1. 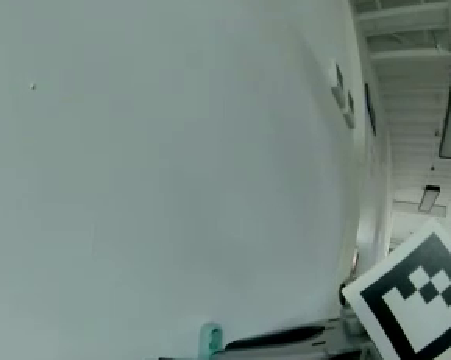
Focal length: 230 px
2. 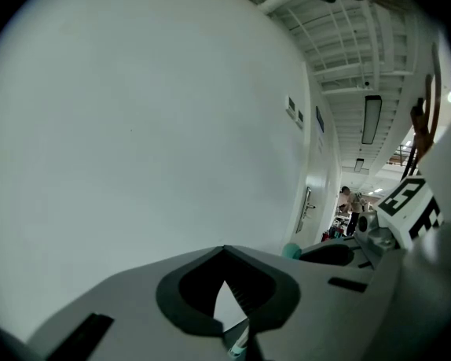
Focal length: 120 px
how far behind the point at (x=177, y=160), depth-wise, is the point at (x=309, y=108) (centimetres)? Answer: 36.2 cm.
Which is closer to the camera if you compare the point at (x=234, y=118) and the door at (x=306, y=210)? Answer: The point at (x=234, y=118).
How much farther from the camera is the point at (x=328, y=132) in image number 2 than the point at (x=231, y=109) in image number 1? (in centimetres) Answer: 84.2 cm.
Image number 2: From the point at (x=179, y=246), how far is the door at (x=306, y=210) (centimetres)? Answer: 85.2 cm.
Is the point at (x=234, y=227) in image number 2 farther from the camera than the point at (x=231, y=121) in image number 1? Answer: Yes.
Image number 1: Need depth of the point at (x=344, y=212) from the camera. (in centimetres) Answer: 60.6 cm.
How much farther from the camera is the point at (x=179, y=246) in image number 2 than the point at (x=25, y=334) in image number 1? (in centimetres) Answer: 16.3 cm.
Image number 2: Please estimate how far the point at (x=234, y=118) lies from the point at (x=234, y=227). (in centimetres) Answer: 30.5 cm.
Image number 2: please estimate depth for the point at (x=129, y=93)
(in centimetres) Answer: 14.7 cm.
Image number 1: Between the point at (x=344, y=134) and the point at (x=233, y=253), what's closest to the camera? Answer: The point at (x=233, y=253).
